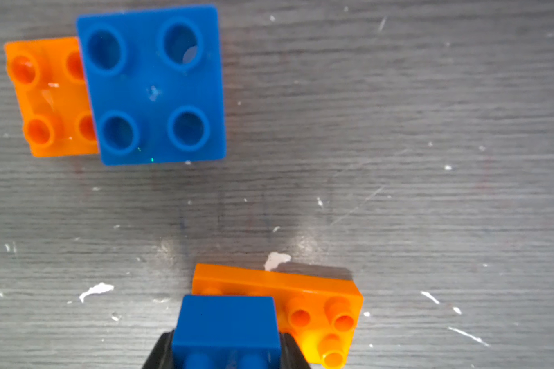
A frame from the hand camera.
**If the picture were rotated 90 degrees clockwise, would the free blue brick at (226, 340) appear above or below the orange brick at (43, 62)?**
below

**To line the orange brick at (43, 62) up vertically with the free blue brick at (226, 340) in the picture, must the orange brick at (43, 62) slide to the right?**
yes

